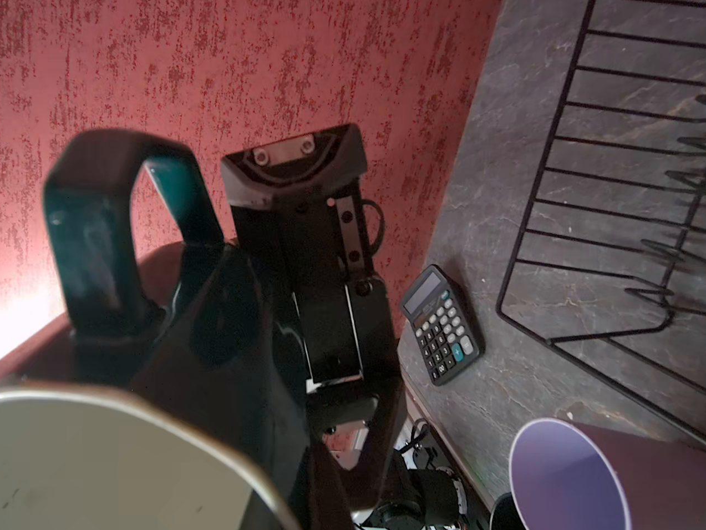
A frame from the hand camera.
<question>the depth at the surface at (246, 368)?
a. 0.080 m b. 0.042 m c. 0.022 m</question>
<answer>a.</answer>
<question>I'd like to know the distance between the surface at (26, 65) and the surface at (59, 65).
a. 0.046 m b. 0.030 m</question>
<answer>a.</answer>
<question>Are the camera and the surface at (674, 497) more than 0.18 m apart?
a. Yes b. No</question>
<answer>a.</answer>
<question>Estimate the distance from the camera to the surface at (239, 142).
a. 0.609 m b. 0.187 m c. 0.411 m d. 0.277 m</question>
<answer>a.</answer>
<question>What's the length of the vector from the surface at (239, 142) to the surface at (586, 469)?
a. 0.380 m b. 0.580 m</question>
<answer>b.</answer>
